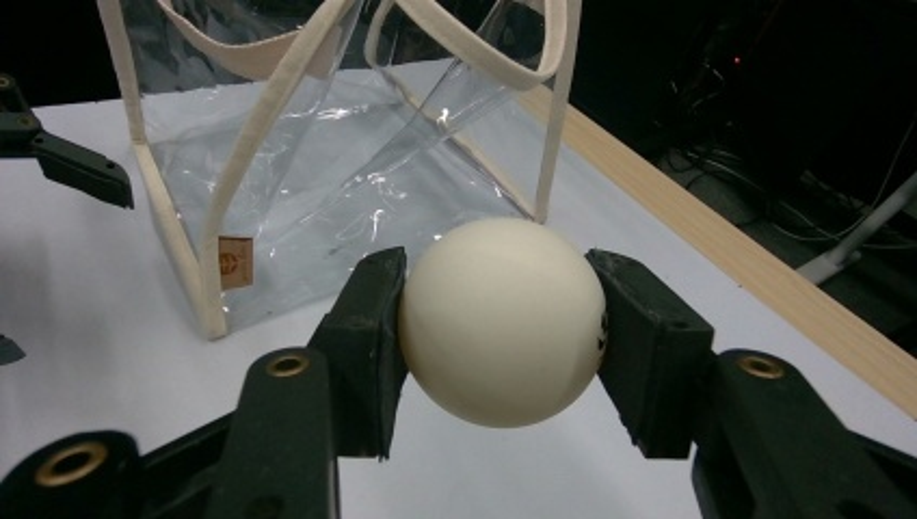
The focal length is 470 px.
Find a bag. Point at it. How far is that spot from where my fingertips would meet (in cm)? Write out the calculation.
Where the fingertips would meet: pixel (494, 286), depth: about 11.2 cm
Bag: pixel (249, 124), depth: about 21.4 cm
Ahead = object depth - fingertip depth = 21.4 - 11.2 = 10.2 cm
Right of the fingertips: about -10.4 cm
Down from the fingertips: about -6.8 cm
Distance = sqrt(ahead^2 + right^2 + down^2) = sqrt(10.2^2 + (-10.4)^2 + (-6.8)^2) = 16.1 cm
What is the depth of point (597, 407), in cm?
26.8
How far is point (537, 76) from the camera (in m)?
0.188
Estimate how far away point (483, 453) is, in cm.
24.0
